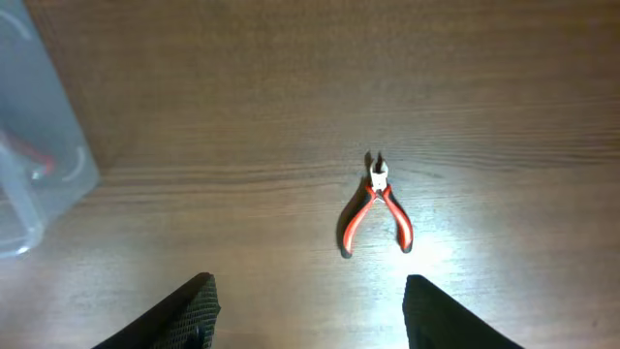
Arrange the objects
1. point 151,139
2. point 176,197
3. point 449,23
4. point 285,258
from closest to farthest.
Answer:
point 449,23 → point 151,139 → point 176,197 → point 285,258

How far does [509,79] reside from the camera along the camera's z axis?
28.1 cm

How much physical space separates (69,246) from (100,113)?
0.15 meters

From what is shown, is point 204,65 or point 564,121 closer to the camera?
point 204,65

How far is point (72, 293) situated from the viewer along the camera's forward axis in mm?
338

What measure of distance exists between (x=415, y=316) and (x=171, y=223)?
0.28 meters

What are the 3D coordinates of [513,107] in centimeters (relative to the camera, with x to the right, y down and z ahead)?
(19.3, -6.2, 29.1)

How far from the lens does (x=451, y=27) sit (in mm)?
263

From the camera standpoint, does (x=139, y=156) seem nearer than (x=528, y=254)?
Yes

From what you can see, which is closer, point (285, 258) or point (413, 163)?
point (413, 163)

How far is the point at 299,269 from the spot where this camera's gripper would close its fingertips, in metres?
0.26

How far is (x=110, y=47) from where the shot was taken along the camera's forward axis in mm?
255

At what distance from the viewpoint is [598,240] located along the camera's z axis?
0.35m

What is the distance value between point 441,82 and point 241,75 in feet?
0.58

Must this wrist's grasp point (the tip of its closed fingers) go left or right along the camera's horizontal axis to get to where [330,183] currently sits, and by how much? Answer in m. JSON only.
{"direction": "right", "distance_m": 0.023}

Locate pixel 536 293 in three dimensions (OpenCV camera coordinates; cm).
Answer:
(27.6, 14.4, 37.5)

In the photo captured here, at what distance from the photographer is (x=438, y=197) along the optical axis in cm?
32.0

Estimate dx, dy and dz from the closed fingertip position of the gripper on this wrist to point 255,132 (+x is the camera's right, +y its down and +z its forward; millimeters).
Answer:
(-47, -72, 191)

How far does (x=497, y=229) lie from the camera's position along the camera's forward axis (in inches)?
13.30

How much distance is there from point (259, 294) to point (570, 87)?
1.219ft

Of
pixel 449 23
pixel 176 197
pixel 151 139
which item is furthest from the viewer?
pixel 176 197

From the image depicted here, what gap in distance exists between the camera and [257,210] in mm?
314

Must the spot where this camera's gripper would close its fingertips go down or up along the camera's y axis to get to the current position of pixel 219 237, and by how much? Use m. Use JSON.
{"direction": "down", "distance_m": 0.030}

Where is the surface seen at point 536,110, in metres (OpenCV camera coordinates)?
(0.216, -0.060, 0.293)

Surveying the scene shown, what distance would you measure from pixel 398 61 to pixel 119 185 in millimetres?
280

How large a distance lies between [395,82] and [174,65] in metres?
0.19

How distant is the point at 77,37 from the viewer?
0.823 feet
